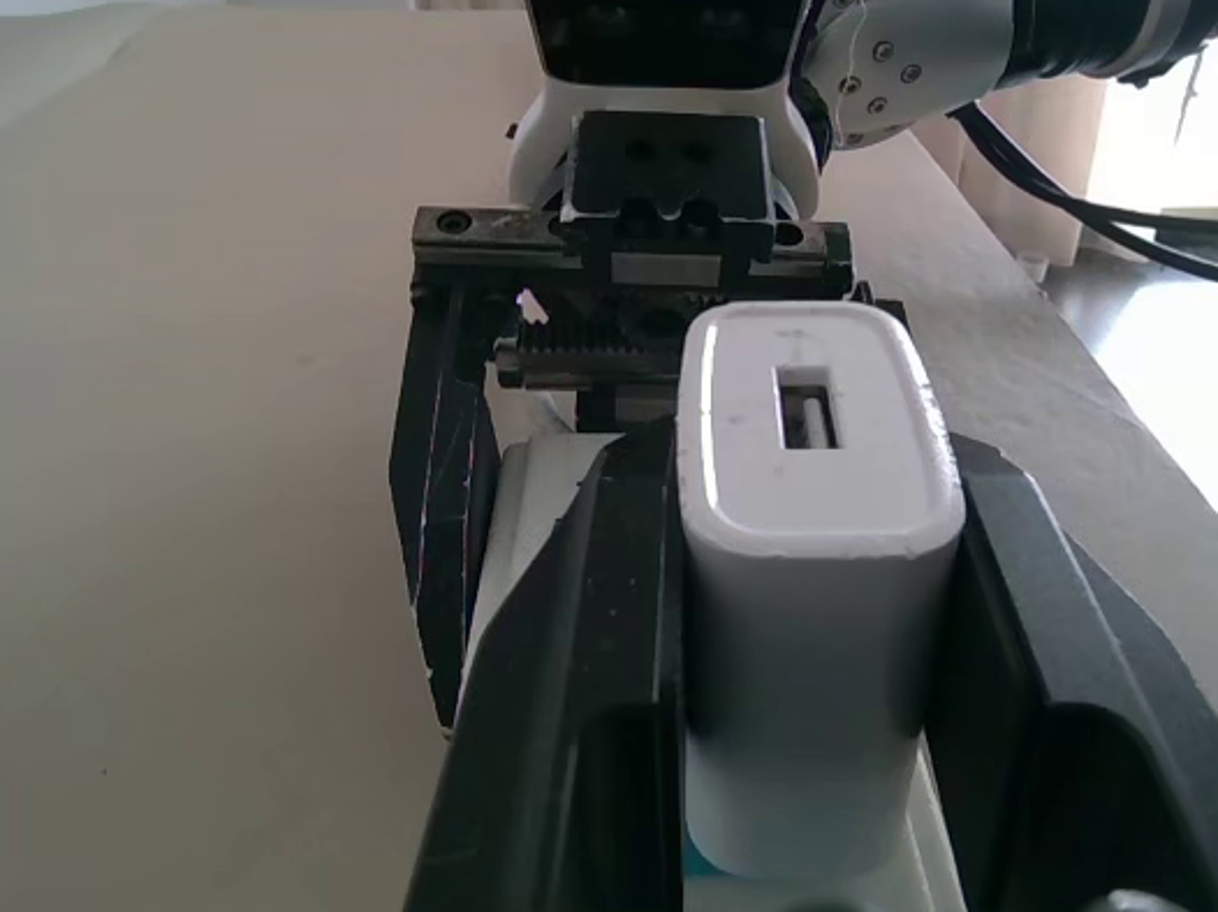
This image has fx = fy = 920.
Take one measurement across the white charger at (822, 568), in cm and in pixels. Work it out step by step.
True size ≈ 5.9 cm
Opposite edges: (815, 303), (832, 882)
Size in the image = √((832 − 815)² + (882 − 303)²) = 579 px
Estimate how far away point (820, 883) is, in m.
0.093
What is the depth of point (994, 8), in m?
0.245
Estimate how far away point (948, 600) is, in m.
0.074
